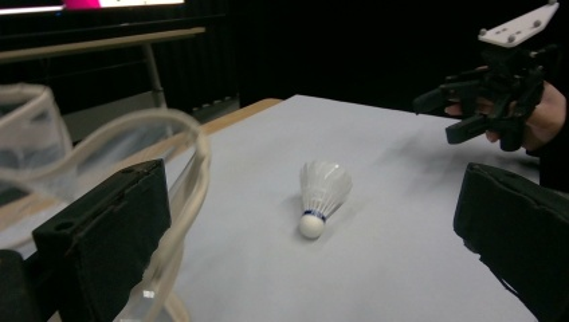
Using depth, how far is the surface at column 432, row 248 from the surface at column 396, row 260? The straight-line distance between the surface at column 432, row 248 and the surface at column 396, row 260 is 42 millimeters.
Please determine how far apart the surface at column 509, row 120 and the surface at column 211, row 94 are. In the real scene, the surface at column 509, row 120 and the surface at column 211, row 94 are separated by 2546 millimeters, point to point.
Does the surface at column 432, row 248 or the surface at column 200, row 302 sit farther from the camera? Of the surface at column 432, row 248 and the surface at column 200, row 302, the one with the larger depth is the surface at column 432, row 248.
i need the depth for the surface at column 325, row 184 Seen from the camera, the surface at column 325, row 184 lies at a depth of 314 millimeters.
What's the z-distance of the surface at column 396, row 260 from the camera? From where the picture was taken, the surface at column 396, row 260 is about 269 millimeters away.
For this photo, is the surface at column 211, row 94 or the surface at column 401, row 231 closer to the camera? Measured from the camera, the closer of the surface at column 211, row 94 and the surface at column 401, row 231 is the surface at column 401, row 231.
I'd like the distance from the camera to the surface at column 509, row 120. The estimated depth of the surface at column 509, row 120 from the camera is 306 millimeters.
